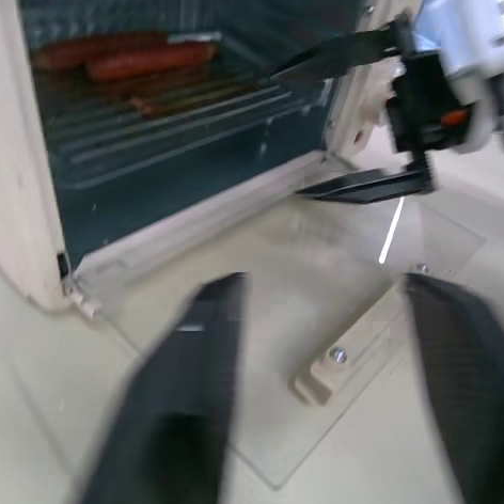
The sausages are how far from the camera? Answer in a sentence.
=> I'd say 32.1 cm.
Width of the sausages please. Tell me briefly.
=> Probably around 2.1 cm.
